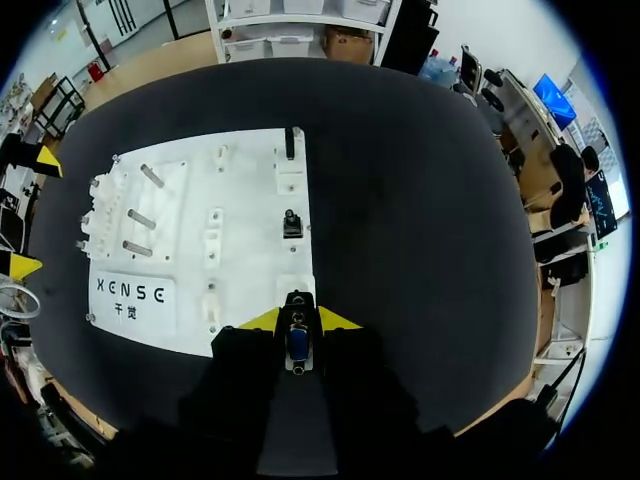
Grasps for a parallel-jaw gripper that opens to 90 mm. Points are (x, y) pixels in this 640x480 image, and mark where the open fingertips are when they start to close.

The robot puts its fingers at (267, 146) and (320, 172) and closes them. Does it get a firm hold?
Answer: Yes

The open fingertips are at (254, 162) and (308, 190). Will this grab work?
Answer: No

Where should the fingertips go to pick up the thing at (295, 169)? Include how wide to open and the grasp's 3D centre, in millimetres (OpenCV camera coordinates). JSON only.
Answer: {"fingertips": [[273, 159], [317, 157]], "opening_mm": 43, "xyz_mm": [-13, -75, 202]}

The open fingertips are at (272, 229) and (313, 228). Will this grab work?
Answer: Yes

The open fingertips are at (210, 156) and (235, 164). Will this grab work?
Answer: Yes

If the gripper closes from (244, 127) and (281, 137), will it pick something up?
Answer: No

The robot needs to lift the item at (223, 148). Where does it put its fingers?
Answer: [[212, 154], [235, 162]]

